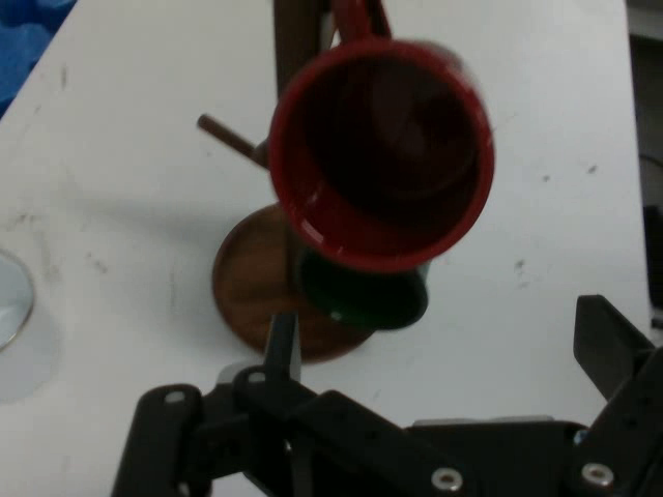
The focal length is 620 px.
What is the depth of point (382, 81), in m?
0.318
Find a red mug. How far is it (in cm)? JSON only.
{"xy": [383, 155], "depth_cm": 35.0}
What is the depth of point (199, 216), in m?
0.532
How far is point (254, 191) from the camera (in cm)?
54.9
